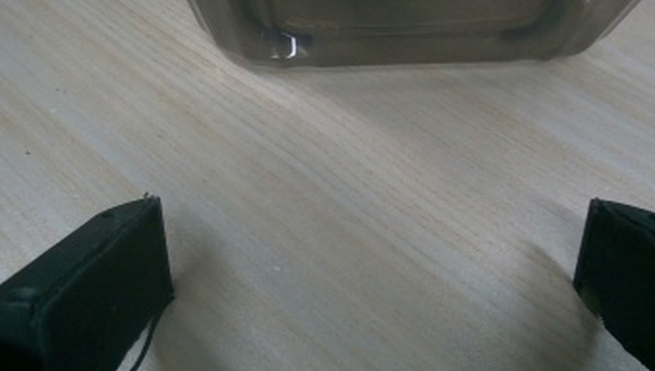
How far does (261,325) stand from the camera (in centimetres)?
9.5

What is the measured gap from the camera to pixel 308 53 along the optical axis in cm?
12.7

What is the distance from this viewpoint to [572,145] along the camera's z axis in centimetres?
11.4

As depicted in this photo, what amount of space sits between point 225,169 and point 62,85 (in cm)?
5.9

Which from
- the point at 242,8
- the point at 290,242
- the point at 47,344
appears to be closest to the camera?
the point at 47,344

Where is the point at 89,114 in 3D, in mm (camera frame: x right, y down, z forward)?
(-68, -20, 121)

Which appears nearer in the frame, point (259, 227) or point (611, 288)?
point (611, 288)

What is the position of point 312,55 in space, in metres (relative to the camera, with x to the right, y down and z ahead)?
(-0.005, -0.039, 0.127)

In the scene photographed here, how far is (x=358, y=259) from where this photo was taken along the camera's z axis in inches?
3.99

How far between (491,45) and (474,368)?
93 millimetres

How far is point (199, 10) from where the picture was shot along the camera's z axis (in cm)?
13.4

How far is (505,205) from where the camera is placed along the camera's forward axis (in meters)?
0.11

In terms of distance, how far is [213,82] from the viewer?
126mm

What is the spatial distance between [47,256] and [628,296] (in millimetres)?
94

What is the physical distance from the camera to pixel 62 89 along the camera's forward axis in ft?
0.41

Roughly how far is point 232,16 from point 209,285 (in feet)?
0.26

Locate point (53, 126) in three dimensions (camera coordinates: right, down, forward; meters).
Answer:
(-0.078, -0.017, 0.120)

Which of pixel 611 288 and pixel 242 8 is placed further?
pixel 242 8

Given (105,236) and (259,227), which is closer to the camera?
(105,236)

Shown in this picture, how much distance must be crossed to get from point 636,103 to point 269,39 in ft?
0.36

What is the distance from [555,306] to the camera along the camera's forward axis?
96mm

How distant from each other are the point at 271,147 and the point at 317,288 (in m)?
0.04

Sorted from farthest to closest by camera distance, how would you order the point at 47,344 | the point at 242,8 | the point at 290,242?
the point at 242,8 > the point at 290,242 > the point at 47,344
